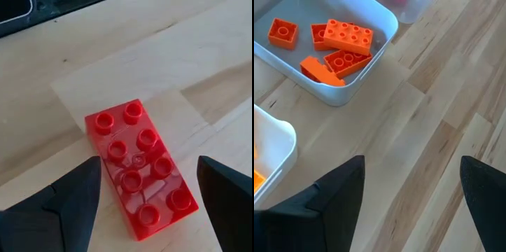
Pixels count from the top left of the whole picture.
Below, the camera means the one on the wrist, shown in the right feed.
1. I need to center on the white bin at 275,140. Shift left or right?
left
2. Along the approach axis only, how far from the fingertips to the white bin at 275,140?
0.173 m from the fingertips.
